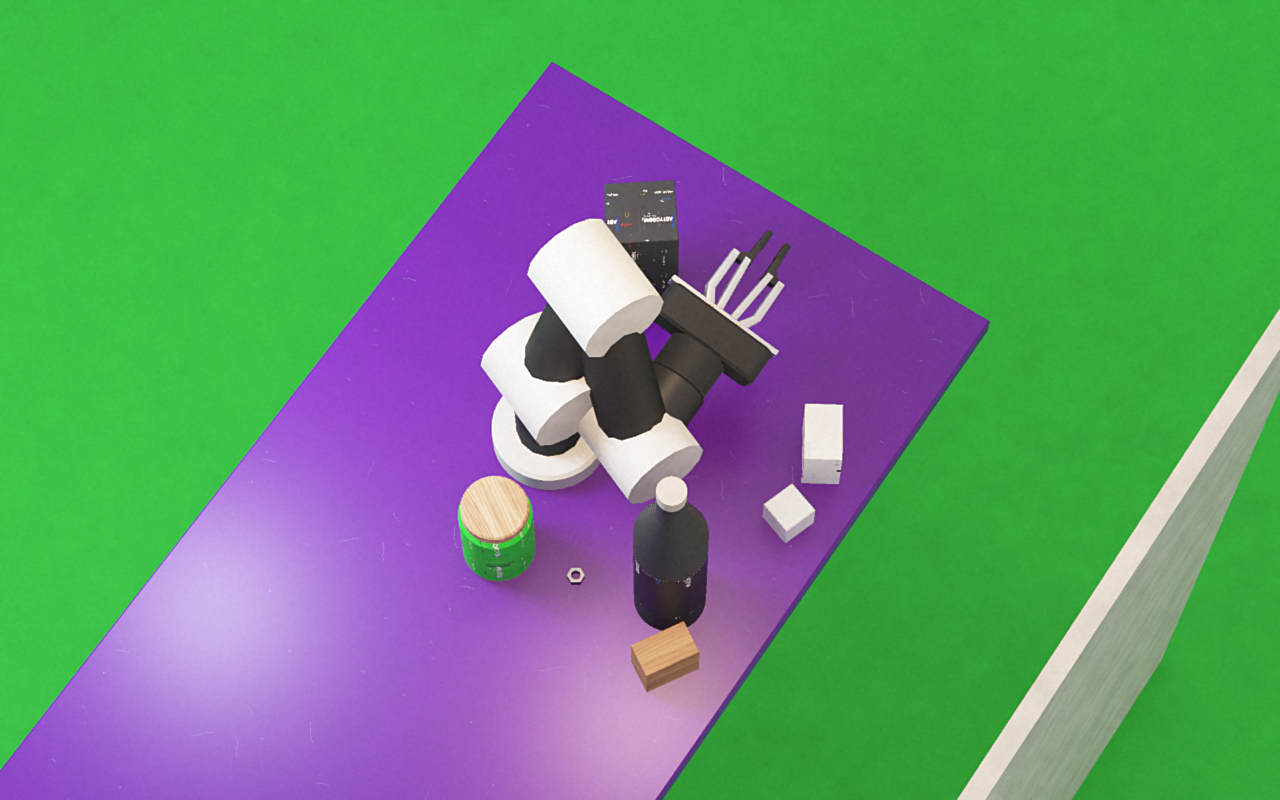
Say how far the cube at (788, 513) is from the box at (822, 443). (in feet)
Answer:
0.3 feet
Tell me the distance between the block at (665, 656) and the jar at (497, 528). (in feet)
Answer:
0.7 feet
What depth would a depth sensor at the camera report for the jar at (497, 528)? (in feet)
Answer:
11.1 feet
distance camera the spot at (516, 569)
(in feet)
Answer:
11.4 feet
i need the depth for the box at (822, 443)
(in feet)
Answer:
11.4 feet
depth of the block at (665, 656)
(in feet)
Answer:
11.1 feet
